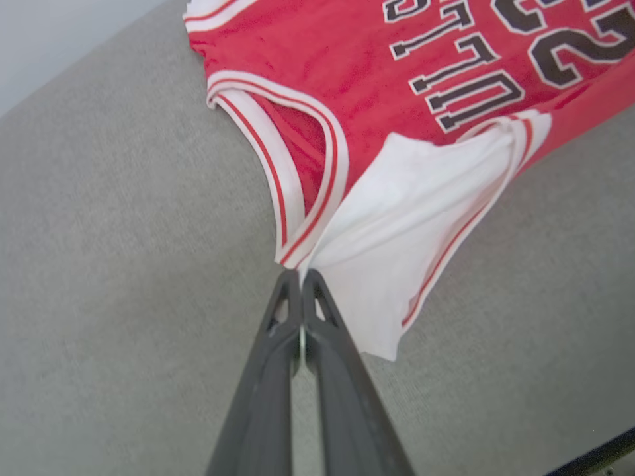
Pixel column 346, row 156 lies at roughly 21.6 cm from the camera.
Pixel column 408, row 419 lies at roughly 21.9 cm from the camera.
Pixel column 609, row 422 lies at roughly 20.6 cm from the camera.
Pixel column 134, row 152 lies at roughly 27.2 cm from the camera.
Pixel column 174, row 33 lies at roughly 29.7 cm from the camera.
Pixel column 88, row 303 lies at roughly 25.1 cm from the camera.
